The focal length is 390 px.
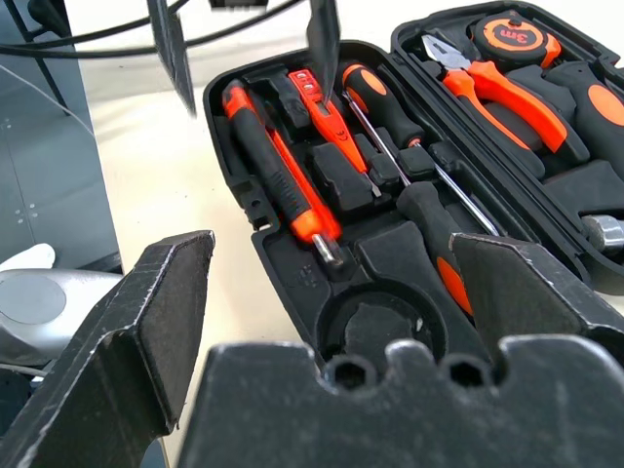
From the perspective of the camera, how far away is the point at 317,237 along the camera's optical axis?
20.0cm

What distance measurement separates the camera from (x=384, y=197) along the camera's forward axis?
22.9 centimetres

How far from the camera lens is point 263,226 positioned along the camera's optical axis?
21.3 cm

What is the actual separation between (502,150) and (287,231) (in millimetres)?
136

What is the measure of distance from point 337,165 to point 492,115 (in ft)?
0.379

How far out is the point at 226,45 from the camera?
33.9 cm

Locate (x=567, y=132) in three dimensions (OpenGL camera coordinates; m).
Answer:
(0.159, 0.061, -0.238)

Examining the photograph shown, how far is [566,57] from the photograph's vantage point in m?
0.291

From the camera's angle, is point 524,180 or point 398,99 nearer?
point 524,180

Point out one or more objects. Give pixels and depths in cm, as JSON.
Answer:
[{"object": "slim orange screwdriver", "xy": [328, 123], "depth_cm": 25.2}, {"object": "dark tape roll", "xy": [380, 327], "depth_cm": 18.3}]

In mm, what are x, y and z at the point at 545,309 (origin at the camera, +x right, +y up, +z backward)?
(40, -13, -66)

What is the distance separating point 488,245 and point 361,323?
109mm

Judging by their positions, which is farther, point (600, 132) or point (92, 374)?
point (600, 132)

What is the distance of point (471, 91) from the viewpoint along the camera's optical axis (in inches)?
10.23

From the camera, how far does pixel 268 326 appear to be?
0.664 ft

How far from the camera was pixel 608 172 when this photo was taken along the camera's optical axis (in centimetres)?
22.4

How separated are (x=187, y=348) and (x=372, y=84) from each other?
0.237 metres
